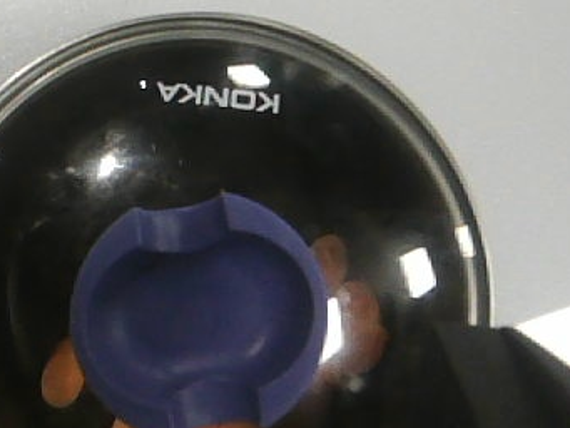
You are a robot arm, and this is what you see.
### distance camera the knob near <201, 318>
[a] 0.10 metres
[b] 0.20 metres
[b]

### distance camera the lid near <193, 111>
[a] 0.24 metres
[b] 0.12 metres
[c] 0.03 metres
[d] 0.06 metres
[a]

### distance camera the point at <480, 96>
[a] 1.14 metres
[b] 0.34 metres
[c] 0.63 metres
[b]

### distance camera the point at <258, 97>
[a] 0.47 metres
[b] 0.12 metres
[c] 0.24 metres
[c]

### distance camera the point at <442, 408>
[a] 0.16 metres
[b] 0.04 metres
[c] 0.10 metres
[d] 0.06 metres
[c]

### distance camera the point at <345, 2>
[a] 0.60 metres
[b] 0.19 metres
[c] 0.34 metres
[c]

